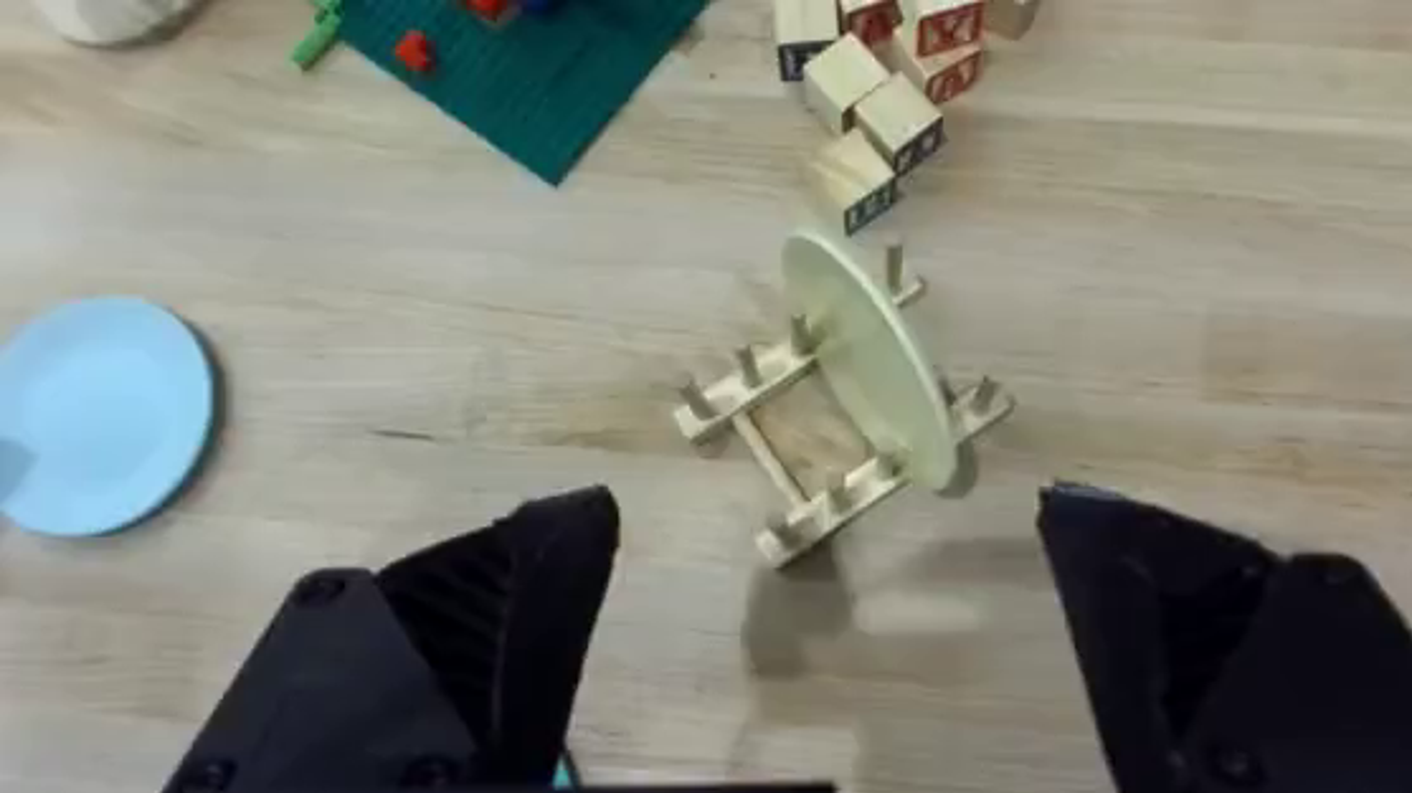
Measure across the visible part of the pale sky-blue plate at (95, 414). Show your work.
Actual size ≈ 11.5 cm
Edge pixels: (111, 297), (111, 533)
Size in the image = 533 - 297 = 236 px
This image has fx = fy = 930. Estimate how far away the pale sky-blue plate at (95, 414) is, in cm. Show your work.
Depth = focal length · actual size / size in the image = 930 · 11.5 / 236 = 45.3 cm
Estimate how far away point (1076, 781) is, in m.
0.388
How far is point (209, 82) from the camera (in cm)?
47.3
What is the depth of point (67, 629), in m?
0.420
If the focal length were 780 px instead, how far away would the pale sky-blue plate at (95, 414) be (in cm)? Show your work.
Depth = focal length · actual size / size in the image = 780 · 11.5 / 236 = 38.0 cm
